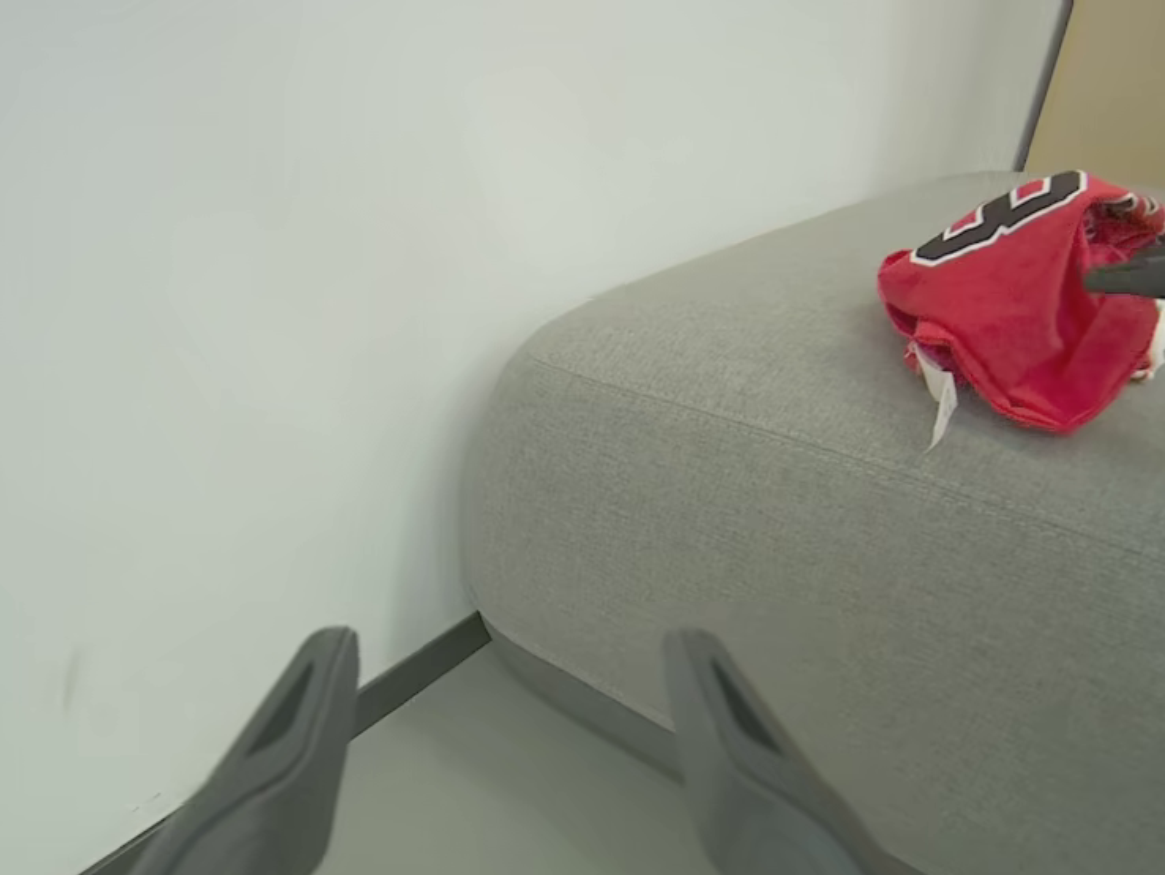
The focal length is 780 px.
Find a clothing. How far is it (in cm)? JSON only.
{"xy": [1047, 345], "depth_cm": 36.6}
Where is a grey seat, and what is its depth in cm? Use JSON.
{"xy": [1110, 640], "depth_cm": 34.5}
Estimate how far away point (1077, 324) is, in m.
0.364
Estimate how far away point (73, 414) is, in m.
0.394
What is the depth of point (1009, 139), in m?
1.377
